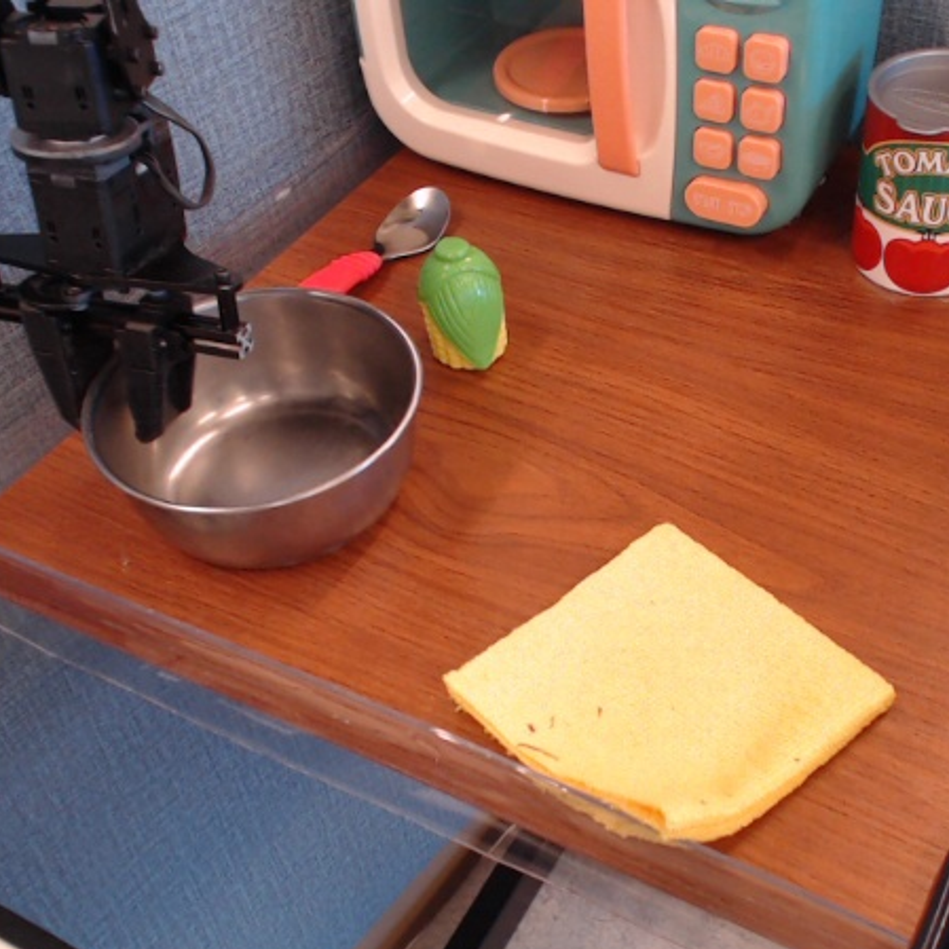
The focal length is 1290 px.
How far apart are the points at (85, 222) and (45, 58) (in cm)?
5.3
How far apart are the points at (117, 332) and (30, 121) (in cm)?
7.9
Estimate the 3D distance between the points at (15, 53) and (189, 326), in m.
0.099
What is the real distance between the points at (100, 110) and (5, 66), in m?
0.029
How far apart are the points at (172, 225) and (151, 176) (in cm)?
2.2
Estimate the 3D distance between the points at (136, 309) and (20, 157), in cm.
6.5
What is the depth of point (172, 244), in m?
0.460
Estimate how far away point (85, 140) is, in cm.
41.2
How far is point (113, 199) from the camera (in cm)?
42.4
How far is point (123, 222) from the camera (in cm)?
43.2
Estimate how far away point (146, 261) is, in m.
0.448
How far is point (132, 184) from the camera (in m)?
0.433
